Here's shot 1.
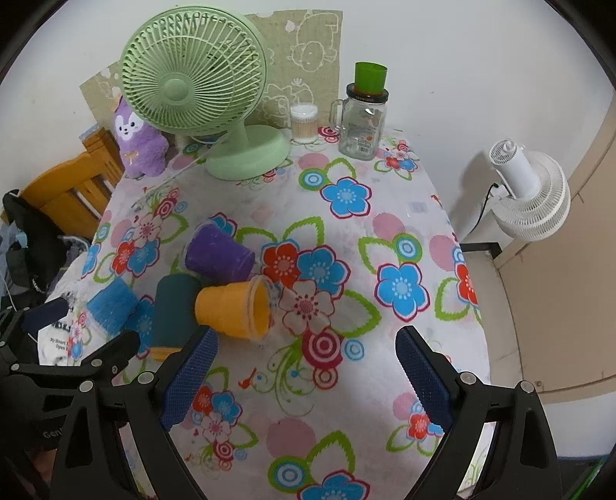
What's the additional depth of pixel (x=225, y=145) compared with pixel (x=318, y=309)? 12.5 centimetres, approximately.
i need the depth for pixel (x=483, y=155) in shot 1 That's 53.2 centimetres.
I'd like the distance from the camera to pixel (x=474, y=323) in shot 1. 27.2 centimetres, roughly.
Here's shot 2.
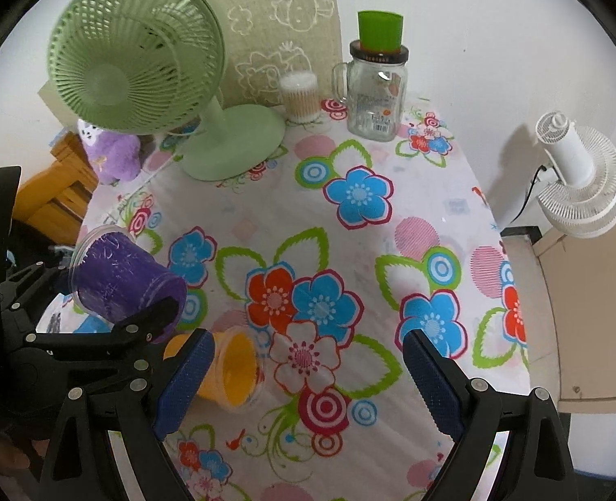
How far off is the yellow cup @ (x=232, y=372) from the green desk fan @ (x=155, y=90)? Roughly 27.0 centimetres in a straight line.
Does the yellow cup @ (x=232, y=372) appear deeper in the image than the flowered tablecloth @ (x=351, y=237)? No.
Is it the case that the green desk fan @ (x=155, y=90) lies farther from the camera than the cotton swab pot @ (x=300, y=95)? No.
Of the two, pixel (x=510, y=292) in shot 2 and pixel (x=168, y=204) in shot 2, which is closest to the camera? Pretty sure it's pixel (x=510, y=292) in shot 2.
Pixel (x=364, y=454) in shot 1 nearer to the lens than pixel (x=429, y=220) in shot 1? Yes.
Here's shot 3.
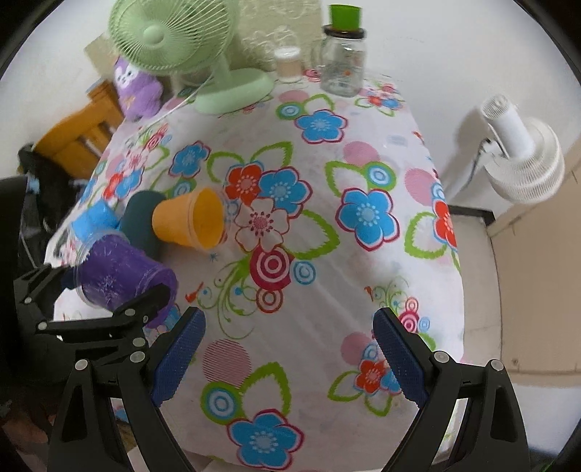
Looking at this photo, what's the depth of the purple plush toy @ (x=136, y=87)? Roughly 32.0 centimetres.
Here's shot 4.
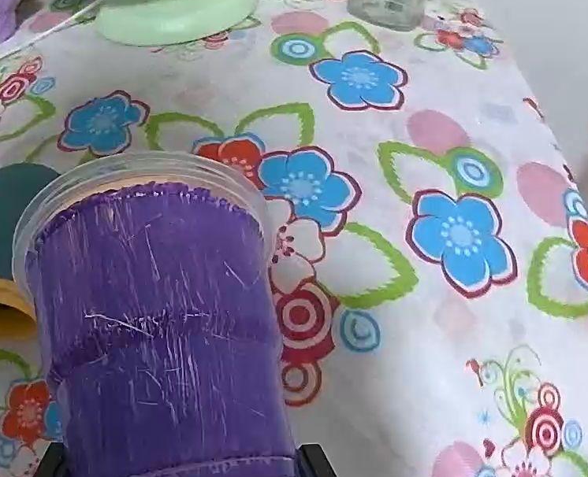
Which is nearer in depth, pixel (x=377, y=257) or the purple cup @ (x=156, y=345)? That's the purple cup @ (x=156, y=345).
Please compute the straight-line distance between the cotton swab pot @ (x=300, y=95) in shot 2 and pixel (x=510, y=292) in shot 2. My estimate is 38.4 centimetres.
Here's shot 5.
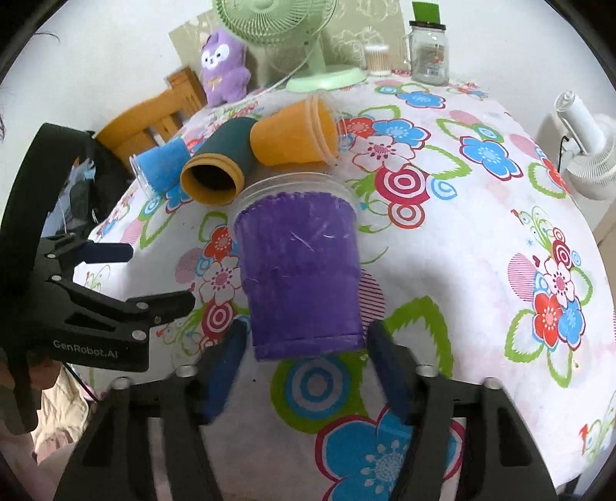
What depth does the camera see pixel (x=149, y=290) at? 19.4 centimetres, roughly.
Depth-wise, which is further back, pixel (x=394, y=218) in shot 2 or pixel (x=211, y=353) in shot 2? The farther one is pixel (x=394, y=218) in shot 2.
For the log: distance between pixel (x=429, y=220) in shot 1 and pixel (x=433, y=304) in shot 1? Looks like 14.8 centimetres.
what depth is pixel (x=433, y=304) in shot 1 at The depth is 28.9 centimetres.
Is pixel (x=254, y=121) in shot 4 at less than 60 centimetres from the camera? Yes.
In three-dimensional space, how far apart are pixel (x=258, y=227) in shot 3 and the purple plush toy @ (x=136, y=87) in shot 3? Just about 47.0 centimetres.
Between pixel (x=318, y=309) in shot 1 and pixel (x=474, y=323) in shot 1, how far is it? Straight line: 23.1 centimetres.
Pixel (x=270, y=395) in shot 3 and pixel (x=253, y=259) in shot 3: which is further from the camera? Looks like pixel (x=253, y=259) in shot 3.
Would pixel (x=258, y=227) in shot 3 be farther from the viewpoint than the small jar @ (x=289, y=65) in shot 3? No.
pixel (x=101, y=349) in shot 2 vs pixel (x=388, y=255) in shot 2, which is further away Pixel (x=388, y=255) in shot 2 is more distant.
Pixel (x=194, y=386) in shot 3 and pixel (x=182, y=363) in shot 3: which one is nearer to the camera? Pixel (x=182, y=363) in shot 3 is closer to the camera.
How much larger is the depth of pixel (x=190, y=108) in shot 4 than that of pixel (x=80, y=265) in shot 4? Roughly 28.9 centimetres farther from the camera.
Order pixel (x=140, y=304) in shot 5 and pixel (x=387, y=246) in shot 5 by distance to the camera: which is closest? Pixel (x=140, y=304) in shot 5 is closest.
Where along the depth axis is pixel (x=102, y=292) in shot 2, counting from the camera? 12.5 centimetres from the camera.
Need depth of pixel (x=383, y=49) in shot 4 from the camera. The depth is 44.7 centimetres.
